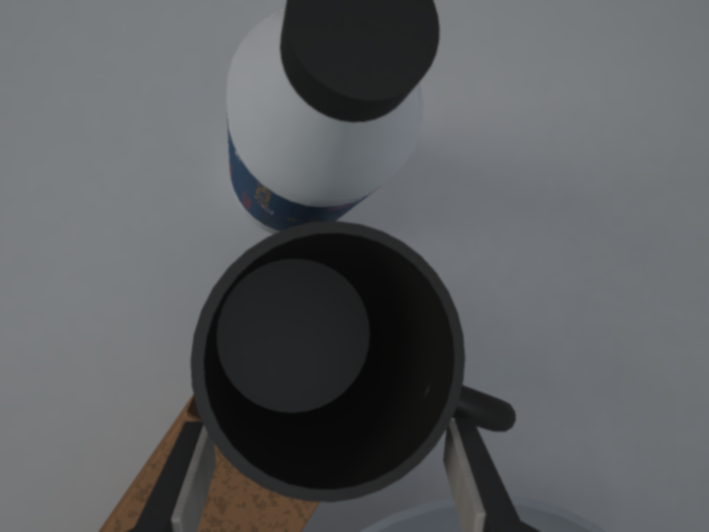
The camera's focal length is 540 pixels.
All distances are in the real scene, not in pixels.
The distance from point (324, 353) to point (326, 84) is 0.144 m.
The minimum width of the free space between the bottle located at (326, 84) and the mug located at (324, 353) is 0.006 m.
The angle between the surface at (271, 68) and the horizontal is 64 deg.
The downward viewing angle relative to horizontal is 77 deg.
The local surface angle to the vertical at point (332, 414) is 0 deg.
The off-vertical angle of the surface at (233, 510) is 90 deg.
